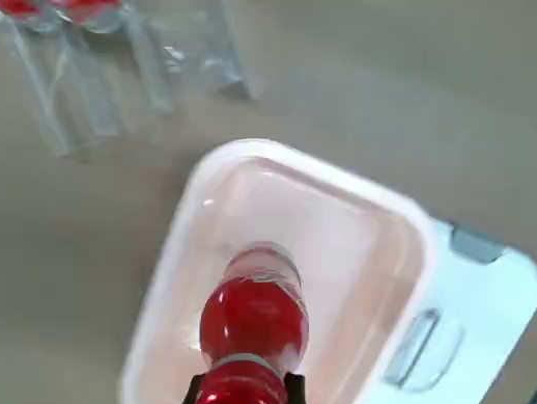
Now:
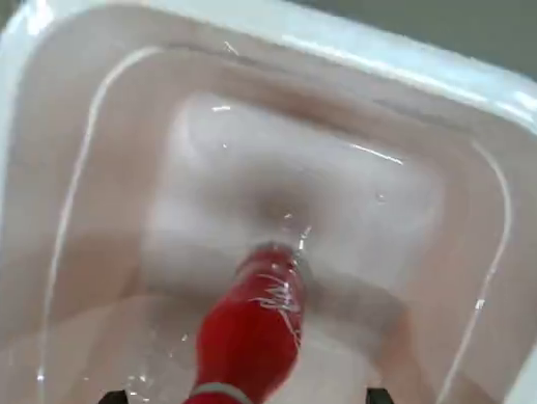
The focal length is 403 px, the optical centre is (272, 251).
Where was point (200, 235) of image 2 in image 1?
[236, 245]
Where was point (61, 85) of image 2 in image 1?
[212, 178]
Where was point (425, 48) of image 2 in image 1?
[370, 188]
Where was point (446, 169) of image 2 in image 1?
[378, 219]
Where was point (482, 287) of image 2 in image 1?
[390, 280]
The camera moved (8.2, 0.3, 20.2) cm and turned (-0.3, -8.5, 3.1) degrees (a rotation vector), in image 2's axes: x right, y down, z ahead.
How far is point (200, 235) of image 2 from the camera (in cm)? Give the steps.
In image 1: (236, 245)
Lens distortion: small
Corrected for the turn = (236, 245) rotated by (0.3, 8.5, -3.1) degrees = (296, 243)
Parallax in x = 296 − 200 = 96 px
Pixels from centre = 296 − 272 = 24 px
Depth = (focal length × move right − pixels from centre × move ahead) / parallax = (403 × 8.2 − 24 × 20.2) / 96 = (3304.6 − 484.8) / 96 = 2819.8 / 96 = 29.4 cm
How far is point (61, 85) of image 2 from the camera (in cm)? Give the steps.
In image 1: (212, 178)
Lens distortion: small
Corrected for the turn = (212, 178) rotated by (0.3, 8.5, -3.1) degrees = (268, 178)
Parallax in x = 268 − 61 = 207 px
Pixels from centre = 268 − 272 = -4 px
Depth = (focal length × move right − pixels from centre × move ahead) / parallax = (403 × 8.2 − (-4) × 20.2) / 207 = (3304.6 − (-80.8)) / 207 = 3385.4 / 207 = 16.4 cm
